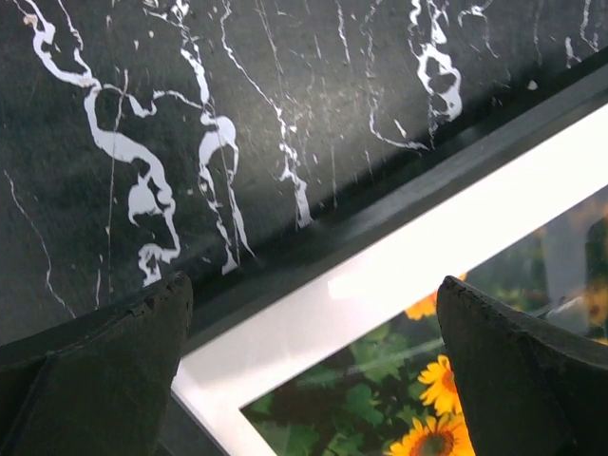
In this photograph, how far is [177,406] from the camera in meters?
0.23

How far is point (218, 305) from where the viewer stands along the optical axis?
21.3 cm

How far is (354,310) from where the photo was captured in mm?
240

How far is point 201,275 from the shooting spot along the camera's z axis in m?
0.22

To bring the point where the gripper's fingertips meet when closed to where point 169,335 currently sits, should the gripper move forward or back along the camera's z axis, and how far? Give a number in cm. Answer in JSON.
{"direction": "back", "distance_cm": 2.2}

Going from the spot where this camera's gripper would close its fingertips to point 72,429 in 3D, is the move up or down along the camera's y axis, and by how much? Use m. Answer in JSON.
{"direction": "down", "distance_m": 0.019}

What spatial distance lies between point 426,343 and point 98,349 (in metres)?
0.21

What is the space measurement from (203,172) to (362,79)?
3.81 inches

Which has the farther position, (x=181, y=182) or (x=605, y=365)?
(x=181, y=182)

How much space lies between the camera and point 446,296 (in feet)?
0.45

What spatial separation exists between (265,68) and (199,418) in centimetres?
19.4

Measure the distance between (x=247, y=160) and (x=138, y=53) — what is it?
69mm

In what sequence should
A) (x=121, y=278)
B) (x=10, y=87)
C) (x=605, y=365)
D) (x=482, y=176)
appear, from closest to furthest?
(x=605, y=365), (x=10, y=87), (x=121, y=278), (x=482, y=176)

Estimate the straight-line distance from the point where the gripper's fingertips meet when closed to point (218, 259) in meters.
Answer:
0.09

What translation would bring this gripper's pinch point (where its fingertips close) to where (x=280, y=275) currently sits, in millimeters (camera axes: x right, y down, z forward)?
(-16, 6, 64)

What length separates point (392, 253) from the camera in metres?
0.24

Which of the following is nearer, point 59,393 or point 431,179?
point 59,393

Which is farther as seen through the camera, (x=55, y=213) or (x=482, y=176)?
(x=482, y=176)

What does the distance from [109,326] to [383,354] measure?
19.1 cm

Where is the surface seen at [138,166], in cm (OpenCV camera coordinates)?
(-8.0, -3.0, 20.2)

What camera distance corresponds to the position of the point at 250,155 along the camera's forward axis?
21.3 centimetres

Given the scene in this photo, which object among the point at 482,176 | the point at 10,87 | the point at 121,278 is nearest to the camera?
the point at 10,87

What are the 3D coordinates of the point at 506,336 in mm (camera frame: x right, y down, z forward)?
(47, 25, 92)

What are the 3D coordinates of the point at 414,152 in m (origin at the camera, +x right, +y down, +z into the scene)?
(0.064, -0.043, 0.234)

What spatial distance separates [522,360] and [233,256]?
6.37 inches

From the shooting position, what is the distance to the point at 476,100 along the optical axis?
236 mm

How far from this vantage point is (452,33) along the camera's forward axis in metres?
0.22
